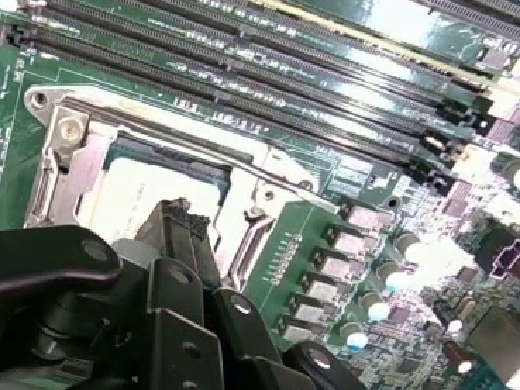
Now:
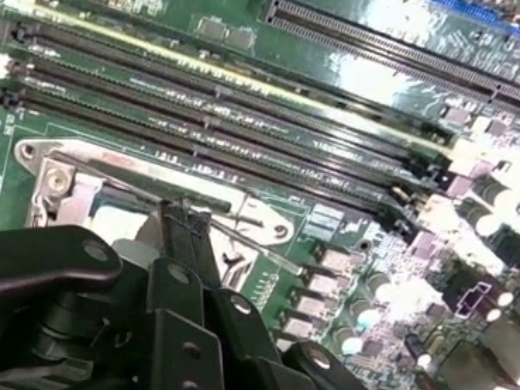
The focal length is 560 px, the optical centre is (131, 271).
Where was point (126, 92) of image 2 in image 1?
[144, 31]
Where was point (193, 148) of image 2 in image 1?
[214, 94]
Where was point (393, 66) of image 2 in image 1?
[429, 3]
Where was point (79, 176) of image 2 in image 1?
[93, 125]
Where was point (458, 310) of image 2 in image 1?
[493, 270]
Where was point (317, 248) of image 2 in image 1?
[344, 205]
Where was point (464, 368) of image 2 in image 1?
[496, 335]
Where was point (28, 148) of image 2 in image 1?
[39, 96]
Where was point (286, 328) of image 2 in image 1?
[309, 292]
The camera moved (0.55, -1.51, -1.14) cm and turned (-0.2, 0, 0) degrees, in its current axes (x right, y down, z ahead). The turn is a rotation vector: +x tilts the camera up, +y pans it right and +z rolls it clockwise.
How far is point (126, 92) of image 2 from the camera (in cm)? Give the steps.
Match in image 1: (144, 31)
Lens distortion: small
Without the rotation = (144, 31) rotated by (0.2, 0, 0) degrees = (144, 29)
Parallax in y = 29 - 92 = -63 px
Pixels from centre = 29 - 271 = -242 px
Depth = (focal length * move down - pixels from centre * move ahead) / parallax = (560 * (-1.51) - (-242) * (-1.14)) / (-63) = (-845.6 - 275.88) / (-63) = -1121.48 / (-63) = 17.8 cm
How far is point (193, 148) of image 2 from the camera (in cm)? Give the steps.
Match in image 1: (214, 94)
Lens distortion: small
Without the rotation = (214, 94) rotated by (0.2, 0, 0) degrees = (214, 92)
Parallax in y = 92 - 148 = -56 px
Pixels from centre = 92 - 271 = -179 px
Depth = (focal length * move down - pixels from centre * move ahead) / parallax = (560 * (-1.51) - (-179) * (-1.14)) / (-56) = (-845.6 - 204.06) / (-56) = -1049.66 / (-56) = 18.7 cm
